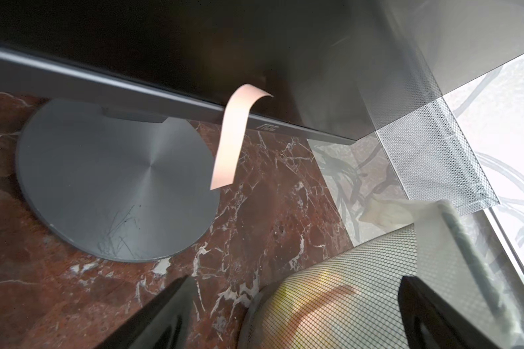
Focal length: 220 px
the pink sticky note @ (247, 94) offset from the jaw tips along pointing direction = 7 cm
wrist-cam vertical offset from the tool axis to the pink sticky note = up 6 cm
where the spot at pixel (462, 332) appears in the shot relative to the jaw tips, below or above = below
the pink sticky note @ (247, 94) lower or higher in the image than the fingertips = higher
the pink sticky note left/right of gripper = left
